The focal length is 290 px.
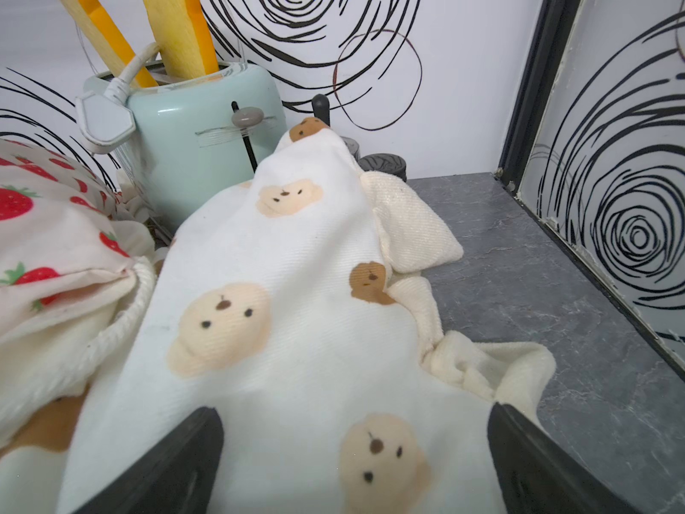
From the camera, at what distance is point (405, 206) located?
202 mm

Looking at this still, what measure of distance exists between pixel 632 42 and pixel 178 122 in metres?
0.42

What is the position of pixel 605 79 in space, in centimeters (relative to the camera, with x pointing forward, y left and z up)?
(30.0, -28.6, 18.0)

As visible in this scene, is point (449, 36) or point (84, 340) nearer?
point (84, 340)

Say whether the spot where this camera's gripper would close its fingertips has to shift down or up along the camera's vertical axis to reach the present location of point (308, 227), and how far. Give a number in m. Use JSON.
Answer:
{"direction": "up", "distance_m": 0.065}

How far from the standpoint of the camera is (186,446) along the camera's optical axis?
78 mm

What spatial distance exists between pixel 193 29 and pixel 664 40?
0.41 m

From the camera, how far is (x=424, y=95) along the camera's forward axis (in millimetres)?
408

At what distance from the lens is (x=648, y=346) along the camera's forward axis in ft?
0.69

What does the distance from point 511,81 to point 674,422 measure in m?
0.40

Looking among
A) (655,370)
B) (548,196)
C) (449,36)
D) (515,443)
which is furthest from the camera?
(548,196)

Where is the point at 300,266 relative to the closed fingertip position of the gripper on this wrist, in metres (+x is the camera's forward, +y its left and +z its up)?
(0.046, 0.025, 0.046)

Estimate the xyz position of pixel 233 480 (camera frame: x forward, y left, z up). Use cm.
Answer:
(9.0, 3.3, -6.4)

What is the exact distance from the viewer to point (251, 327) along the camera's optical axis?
11.5 centimetres

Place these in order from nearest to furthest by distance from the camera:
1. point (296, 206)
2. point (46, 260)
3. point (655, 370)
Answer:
point (46, 260) → point (296, 206) → point (655, 370)

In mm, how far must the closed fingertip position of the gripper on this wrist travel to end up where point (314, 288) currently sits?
61

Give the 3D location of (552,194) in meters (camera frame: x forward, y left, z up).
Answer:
(0.393, -0.298, 0.082)

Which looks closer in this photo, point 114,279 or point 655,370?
point 114,279

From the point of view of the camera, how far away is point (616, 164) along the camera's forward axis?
0.29 meters

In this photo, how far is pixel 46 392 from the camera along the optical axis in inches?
4.01

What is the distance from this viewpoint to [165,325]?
0.382 feet

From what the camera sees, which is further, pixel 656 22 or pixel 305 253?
pixel 656 22

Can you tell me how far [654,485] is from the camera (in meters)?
0.15

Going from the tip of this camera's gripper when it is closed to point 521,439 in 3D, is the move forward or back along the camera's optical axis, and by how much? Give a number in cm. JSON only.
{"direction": "back", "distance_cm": 2.0}

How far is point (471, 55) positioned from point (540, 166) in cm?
17.8

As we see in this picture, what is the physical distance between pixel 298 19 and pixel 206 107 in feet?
0.74

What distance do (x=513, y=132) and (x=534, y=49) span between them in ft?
0.32
